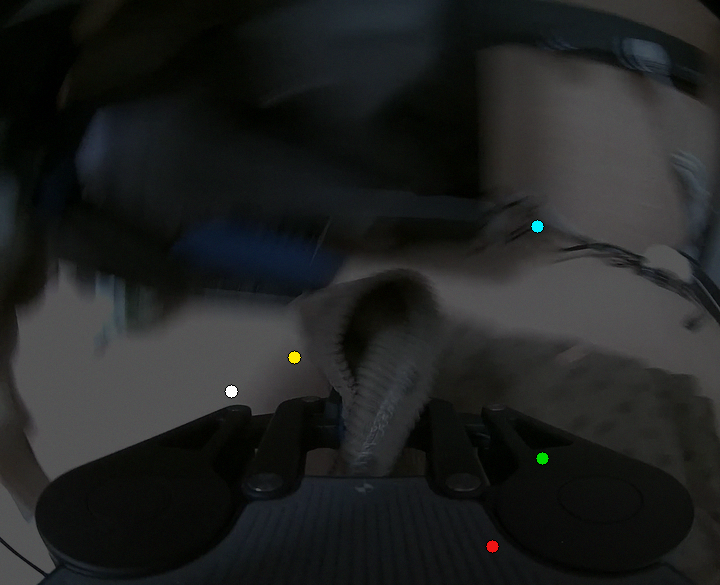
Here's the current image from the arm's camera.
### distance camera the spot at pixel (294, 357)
Roughly 24.1 centimetres.

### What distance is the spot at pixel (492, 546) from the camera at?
That's 3.9 centimetres.

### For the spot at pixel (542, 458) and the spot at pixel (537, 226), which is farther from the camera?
The spot at pixel (537, 226) is more distant.

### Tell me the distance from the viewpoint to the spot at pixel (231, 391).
The spot at pixel (231, 391) sits about 21.1 centimetres away.

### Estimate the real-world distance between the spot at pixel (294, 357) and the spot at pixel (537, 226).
Close to 38.3 centimetres.

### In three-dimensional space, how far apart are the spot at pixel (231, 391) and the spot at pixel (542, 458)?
Close to 20.3 centimetres.

